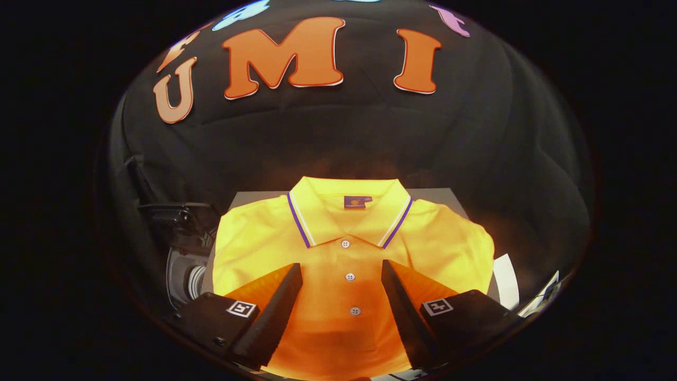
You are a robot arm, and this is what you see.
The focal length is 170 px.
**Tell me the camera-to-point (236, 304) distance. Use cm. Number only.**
6.5

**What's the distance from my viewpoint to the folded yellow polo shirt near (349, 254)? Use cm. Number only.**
17.9

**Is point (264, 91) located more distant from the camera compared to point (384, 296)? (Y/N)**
Y

